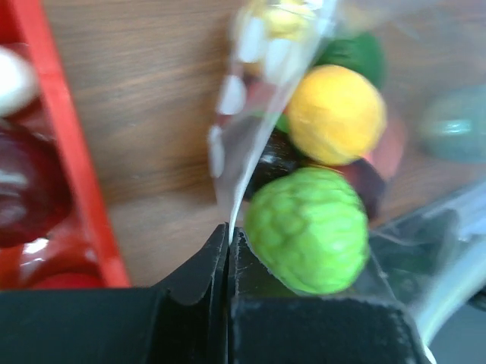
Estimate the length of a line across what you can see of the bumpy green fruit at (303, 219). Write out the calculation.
True size ≈ 6.9 cm
Opposite edges: (284, 177), (336, 291)
Size in the image = √((336 − 284)² + (291 − 177)²) = 125 px
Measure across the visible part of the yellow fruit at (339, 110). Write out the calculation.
True size ≈ 6.2 cm
Opposite edges: (313, 159), (359, 74)
Size in the image = √((359 − 313)² + (159 − 74)²) = 97 px
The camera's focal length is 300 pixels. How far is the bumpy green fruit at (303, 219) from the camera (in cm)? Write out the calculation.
Depth = focal length × true size / size in the image = 300 × 6.9 / 125 = 16.6 cm
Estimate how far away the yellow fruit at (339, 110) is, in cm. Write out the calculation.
Depth = focal length × true size / size in the image = 300 × 6.2 / 97 = 19.2 cm
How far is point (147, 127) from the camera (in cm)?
27.0
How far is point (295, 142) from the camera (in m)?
0.20
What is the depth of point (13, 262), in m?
0.23
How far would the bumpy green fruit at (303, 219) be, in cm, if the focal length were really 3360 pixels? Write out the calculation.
Depth = focal length × true size / size in the image = 3360 × 6.9 / 125 = 185.5 cm
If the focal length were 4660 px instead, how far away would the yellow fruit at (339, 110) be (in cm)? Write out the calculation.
Depth = focal length × true size / size in the image = 4660 × 6.2 / 97 = 297.9 cm
